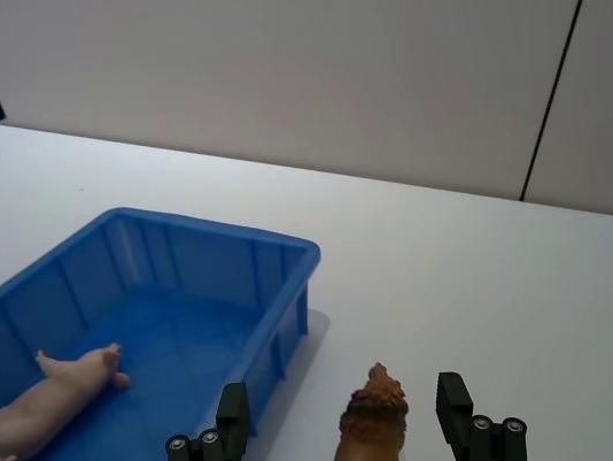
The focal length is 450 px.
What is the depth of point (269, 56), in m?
0.512
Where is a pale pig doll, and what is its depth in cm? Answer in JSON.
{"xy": [45, 396], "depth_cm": 25.5}
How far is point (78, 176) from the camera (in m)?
0.546
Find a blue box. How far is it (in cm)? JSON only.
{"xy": [211, 228], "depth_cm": 33.9}
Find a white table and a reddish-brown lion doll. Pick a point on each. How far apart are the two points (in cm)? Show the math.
White table: at (504, 276), depth ≈ 41.4 cm
Reddish-brown lion doll: at (369, 430), depth ≈ 21.9 cm
Gap in the image plane ≈ 15.9 cm
Depth gap = 41.4 − 21.9 = 19.5 cm
Total distance = √(gap in the image plane² + depth gap²) = √(15.9² + 19.5²) = 25.2 cm
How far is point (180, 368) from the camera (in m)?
0.318
